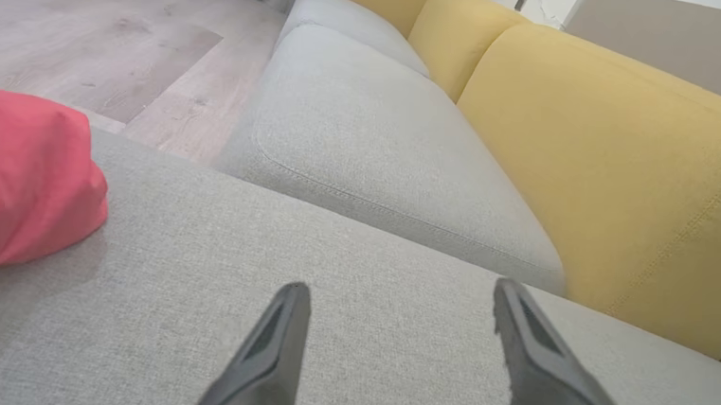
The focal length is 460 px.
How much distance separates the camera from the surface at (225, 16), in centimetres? 266.5 centimetres.
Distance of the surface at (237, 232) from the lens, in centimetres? Around 36.1 centimetres.
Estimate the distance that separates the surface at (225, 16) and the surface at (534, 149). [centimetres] Straight line: 214.6 centimetres.
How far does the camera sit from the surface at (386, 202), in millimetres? I'd estimate 637 millimetres.
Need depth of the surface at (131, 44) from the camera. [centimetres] 170.8 centimetres.
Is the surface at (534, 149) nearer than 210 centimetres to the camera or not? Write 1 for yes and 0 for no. 1
